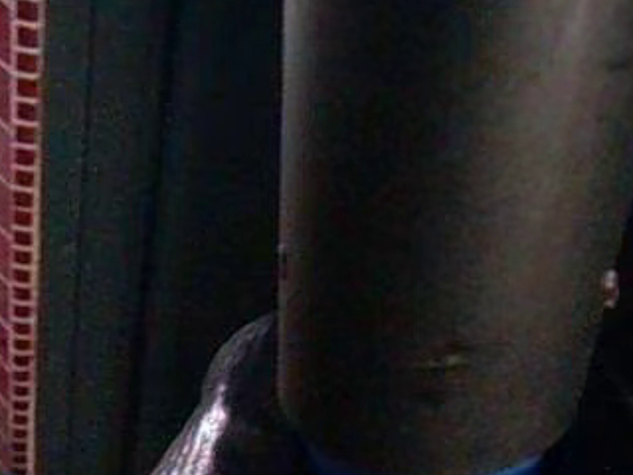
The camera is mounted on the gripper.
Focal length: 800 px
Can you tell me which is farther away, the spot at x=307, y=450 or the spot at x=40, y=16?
The spot at x=40, y=16.

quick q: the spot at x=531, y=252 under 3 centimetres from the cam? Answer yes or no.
No.

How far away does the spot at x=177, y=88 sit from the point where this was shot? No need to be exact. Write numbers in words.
Sixty-seven centimetres.

